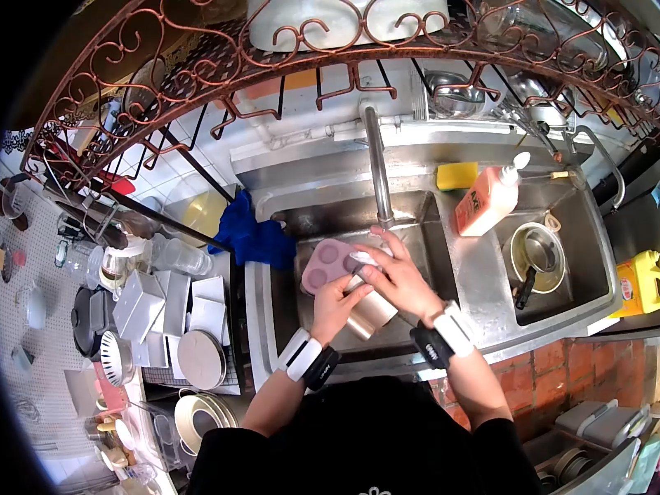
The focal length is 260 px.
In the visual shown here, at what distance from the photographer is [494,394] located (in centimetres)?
25.5

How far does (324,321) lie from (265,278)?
30.5cm

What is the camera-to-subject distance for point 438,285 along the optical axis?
2.313 feet

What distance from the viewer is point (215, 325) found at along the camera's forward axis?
56.5 centimetres

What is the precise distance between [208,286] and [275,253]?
8.10 inches

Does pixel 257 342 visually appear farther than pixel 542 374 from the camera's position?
No

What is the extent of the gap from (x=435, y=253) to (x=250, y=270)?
55.8cm

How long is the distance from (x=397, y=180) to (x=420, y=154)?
10.6 cm

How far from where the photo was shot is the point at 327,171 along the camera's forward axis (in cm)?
71.3

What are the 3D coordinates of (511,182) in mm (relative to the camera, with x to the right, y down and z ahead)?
(317, -122, 358)

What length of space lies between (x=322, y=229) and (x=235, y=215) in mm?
326

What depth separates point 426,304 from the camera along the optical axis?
1.079 ft

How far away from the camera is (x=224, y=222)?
0.649m

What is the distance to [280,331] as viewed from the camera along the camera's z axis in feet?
1.978

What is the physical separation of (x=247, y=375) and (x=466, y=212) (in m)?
0.721

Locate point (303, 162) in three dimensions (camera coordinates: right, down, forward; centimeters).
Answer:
(-8.3, -24.6, 71.1)

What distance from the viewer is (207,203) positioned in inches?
28.47

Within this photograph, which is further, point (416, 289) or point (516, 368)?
point (516, 368)

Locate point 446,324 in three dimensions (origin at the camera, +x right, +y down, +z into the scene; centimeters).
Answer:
(15.7, 10.6, 31.1)

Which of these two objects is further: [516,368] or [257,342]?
[516,368]

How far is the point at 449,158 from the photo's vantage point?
64.9 centimetres

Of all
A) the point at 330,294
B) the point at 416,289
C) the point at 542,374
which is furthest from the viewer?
the point at 542,374

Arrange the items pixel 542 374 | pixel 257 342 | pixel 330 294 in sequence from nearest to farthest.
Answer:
pixel 330 294, pixel 257 342, pixel 542 374
